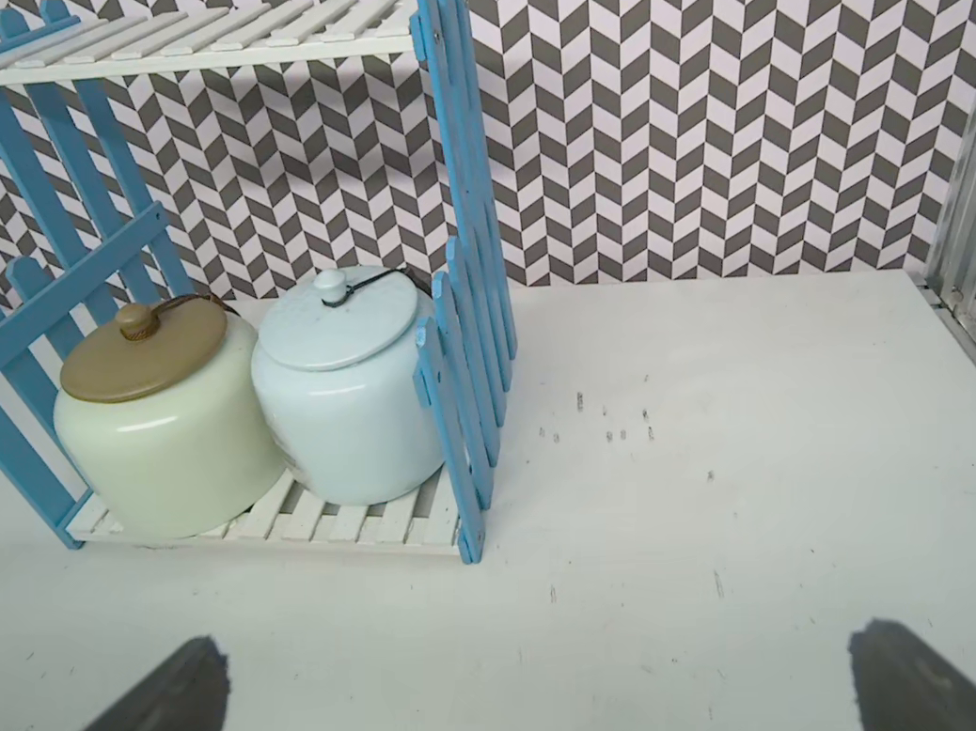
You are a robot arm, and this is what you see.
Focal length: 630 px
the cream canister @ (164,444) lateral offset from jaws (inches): left by 8.2
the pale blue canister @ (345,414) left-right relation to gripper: left
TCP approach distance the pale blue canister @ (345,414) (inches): 9.2
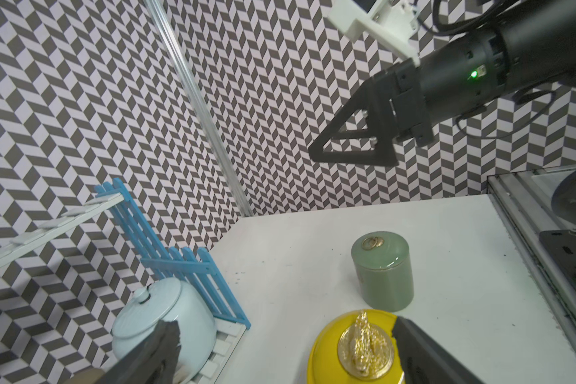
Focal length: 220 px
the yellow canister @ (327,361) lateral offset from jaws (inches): right by 1.9
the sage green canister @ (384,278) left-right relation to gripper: right
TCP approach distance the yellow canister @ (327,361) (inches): 2.5
